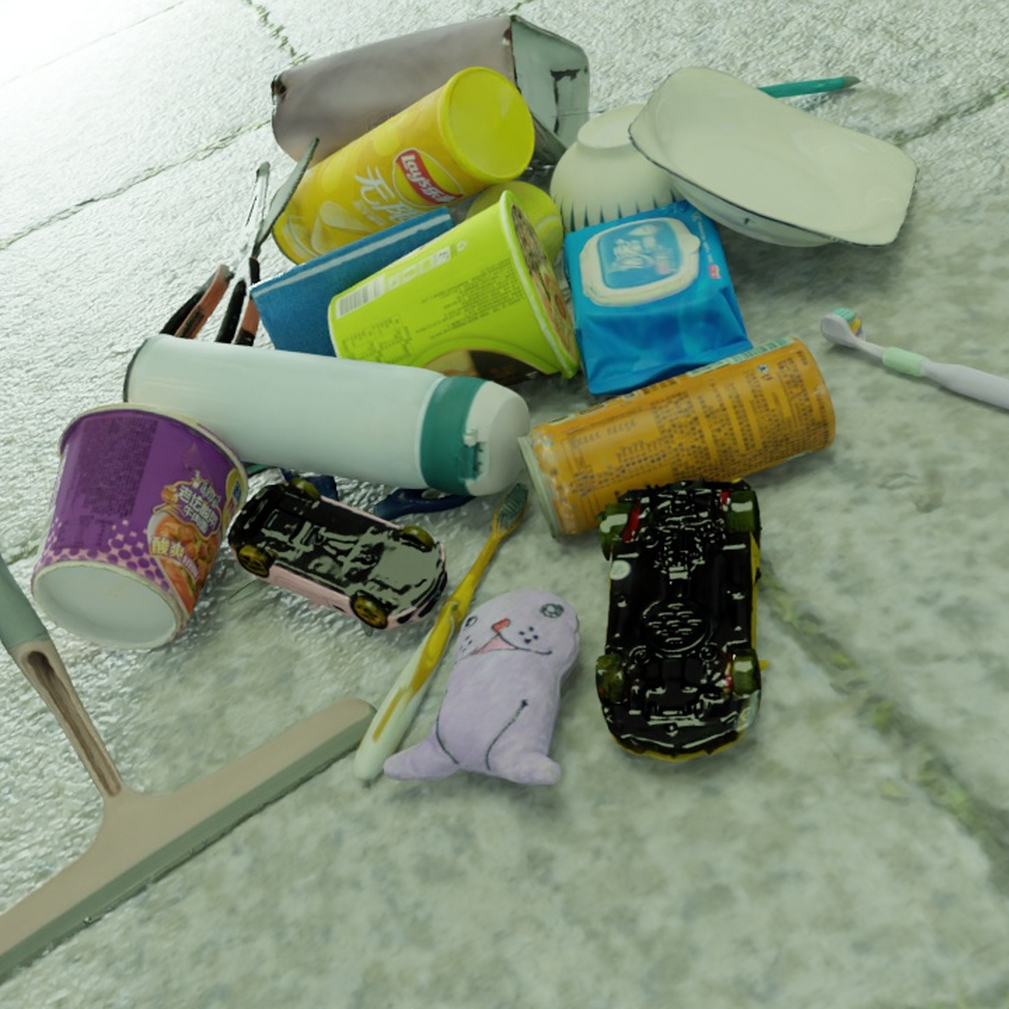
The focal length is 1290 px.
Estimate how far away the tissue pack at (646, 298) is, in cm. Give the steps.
Opposite edges: (625, 217), (672, 376)
True span across the view ≈ 9.6 cm
Span in pixels = √((672 - 625)² + (376 - 217)²) = 166 px
Distance = focal length × true span / span in pixels = 1290 × 9.6 / 166 = 74.6 cm
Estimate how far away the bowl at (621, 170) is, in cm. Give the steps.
Opposite edges: (562, 220), (670, 177)
True span across the view ≈ 7.6 cm
Span in pixels = √((670 - 562)² + (220 - 177)²) = 116 px
Distance = focal length × true span / span in pixels = 1290 × 7.6 / 116 = 84.5 cm
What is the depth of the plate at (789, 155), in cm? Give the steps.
Opposite edges: (638, 113), (902, 225)
True span across the view ≈ 17.0 cm
Span in pixels = √((902 - 638)² + (225 - 113)²) = 287 px
Distance = focal length × true span / span in pixels = 1290 × 17.0 / 287 = 76.4 cm
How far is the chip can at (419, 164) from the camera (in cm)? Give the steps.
Opposite edges: (274, 233), (535, 129)
True span across the view ≈ 18.8 cm
Span in pixels = √((535 - 274)² + (233 - 129)²) = 281 px
Distance = focal length × true span / span in pixels = 1290 × 18.8 / 281 = 86.3 cm
